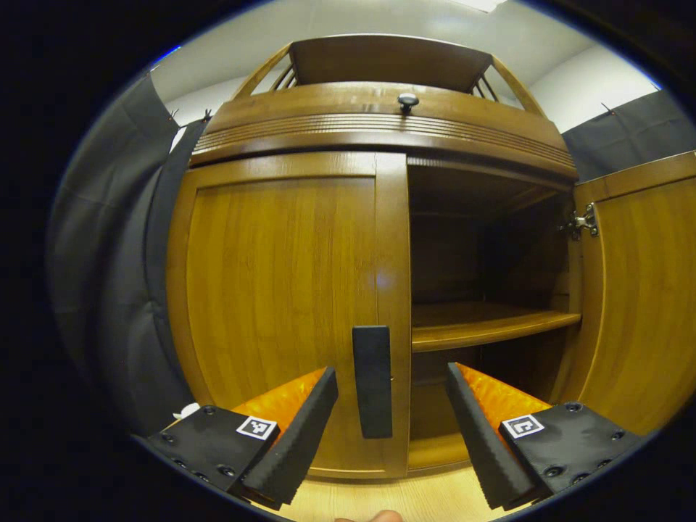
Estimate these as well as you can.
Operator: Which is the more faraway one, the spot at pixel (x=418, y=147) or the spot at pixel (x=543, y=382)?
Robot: spot at pixel (x=543, y=382)
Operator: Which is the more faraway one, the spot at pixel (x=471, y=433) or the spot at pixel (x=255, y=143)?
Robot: spot at pixel (x=255, y=143)
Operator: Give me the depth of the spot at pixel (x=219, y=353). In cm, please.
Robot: 20.8
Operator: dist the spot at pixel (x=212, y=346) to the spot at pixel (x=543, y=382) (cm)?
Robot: 51.6
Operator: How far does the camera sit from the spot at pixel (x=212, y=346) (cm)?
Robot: 20.9
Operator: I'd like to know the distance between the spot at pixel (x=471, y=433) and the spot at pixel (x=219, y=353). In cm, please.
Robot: 24.4
